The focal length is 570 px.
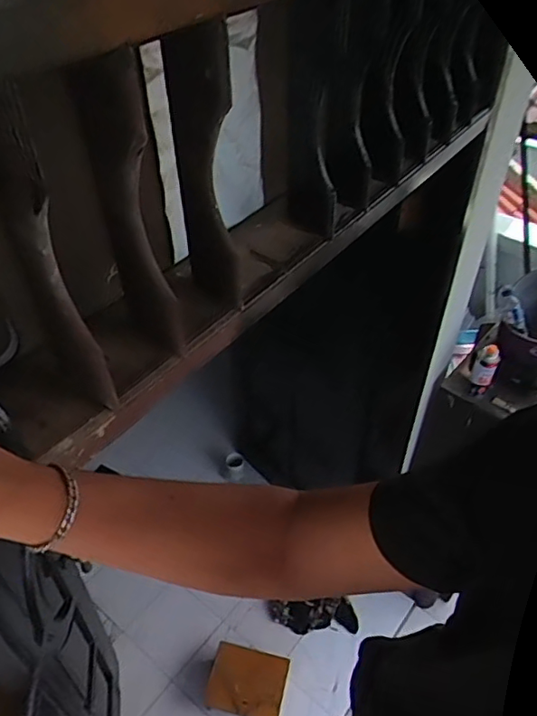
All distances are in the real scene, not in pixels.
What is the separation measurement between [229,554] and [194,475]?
2572 mm

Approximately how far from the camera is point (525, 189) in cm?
238.9

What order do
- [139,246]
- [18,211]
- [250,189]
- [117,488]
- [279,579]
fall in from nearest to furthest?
1. [117,488]
2. [279,579]
3. [18,211]
4. [139,246]
5. [250,189]

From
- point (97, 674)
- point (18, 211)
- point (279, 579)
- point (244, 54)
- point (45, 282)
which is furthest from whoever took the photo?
point (97, 674)

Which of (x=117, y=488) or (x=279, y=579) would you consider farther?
(x=279, y=579)

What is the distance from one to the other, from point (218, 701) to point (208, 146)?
2010 millimetres

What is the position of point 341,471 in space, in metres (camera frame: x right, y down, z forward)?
(0.256, 0.398, 1.998)

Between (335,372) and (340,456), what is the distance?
32.1cm

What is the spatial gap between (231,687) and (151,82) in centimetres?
202.4

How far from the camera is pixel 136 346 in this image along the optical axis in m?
0.64

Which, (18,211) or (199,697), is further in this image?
(199,697)

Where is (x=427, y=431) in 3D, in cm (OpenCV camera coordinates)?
(46.2, 21.5, 165.7)

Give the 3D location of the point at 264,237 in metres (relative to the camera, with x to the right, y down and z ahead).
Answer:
(-0.006, -0.167, 0.786)

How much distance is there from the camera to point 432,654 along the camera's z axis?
348 mm

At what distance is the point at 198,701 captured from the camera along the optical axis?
204.2cm

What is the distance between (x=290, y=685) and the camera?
2.05m

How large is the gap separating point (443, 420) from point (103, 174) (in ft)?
4.39

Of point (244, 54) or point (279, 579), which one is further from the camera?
point (244, 54)

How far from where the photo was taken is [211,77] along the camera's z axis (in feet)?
1.69

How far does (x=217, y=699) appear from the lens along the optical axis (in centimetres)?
200.1

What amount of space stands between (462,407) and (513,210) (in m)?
1.42

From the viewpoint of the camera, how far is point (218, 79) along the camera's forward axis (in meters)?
0.52

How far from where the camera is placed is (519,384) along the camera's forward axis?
1.57 m
